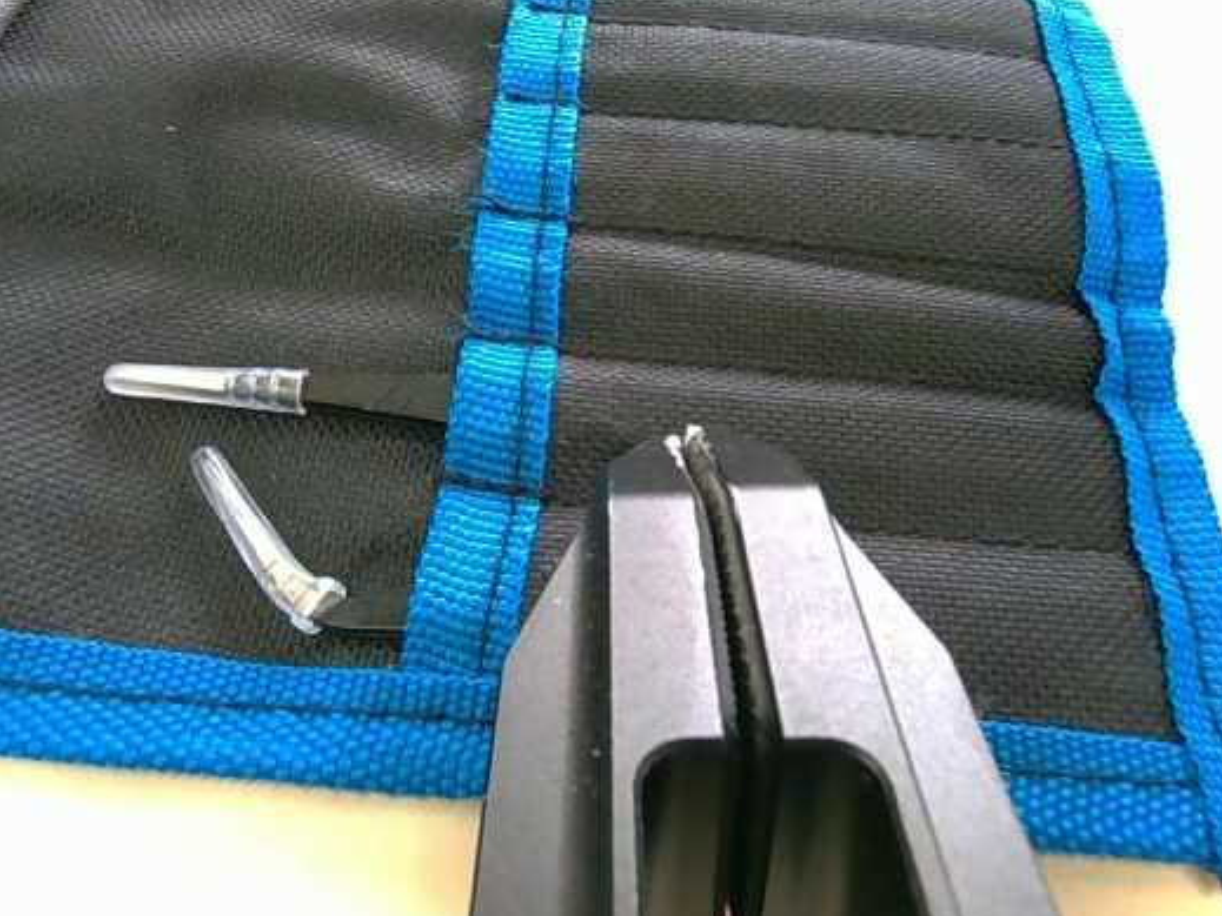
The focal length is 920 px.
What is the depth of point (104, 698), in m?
0.09
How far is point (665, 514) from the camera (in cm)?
7.7
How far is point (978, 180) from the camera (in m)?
0.13
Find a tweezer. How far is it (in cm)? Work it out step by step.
Pixel: (253, 389)
Edge pixels: (104, 385), (447, 399)
Span in pixels = √((447 - 104)² + (399 - 385)²) = 343 px
Actual span ≈ 4.2 cm
Depth = focal length · actual span / span in pixels = 920 · 4.2 / 343 = 11.3 cm
